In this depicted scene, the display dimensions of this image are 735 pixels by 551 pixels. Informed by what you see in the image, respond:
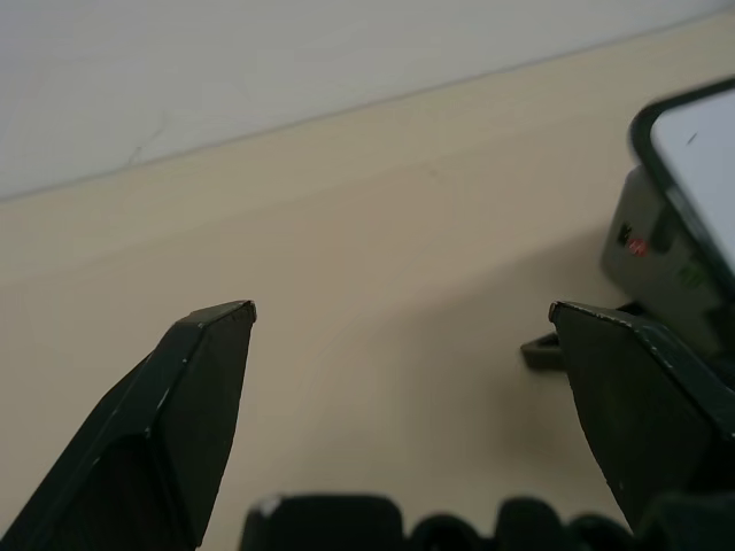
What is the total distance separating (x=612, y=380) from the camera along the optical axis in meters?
0.079

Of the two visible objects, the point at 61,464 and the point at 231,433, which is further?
the point at 231,433

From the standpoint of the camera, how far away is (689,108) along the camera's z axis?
0.137 meters

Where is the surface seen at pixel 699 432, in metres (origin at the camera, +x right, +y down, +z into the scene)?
(0.045, 0.021, 0.060)

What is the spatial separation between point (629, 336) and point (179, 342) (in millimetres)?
74

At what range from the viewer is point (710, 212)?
0.128 meters

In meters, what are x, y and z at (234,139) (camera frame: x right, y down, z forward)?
(-0.139, -0.144, 0.472)

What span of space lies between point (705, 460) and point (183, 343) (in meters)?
0.076

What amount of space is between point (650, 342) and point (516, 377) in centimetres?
13.8

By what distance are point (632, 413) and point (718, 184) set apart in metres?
0.097

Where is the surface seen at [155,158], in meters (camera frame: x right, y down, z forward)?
(-0.215, -0.120, 0.456)

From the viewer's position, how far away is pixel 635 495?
72 millimetres

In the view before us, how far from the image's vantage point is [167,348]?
0.230 ft

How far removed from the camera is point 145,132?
43.6 cm

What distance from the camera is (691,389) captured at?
0.063 meters

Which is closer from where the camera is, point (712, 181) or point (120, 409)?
point (120, 409)

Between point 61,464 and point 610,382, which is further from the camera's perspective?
point 610,382

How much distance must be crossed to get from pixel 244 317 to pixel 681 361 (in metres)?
0.079

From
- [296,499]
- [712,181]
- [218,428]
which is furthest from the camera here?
[712,181]

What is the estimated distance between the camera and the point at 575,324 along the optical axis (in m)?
0.095

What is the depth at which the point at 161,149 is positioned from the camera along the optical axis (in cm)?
45.0

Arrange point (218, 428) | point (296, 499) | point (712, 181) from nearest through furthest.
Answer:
point (296, 499) < point (218, 428) < point (712, 181)
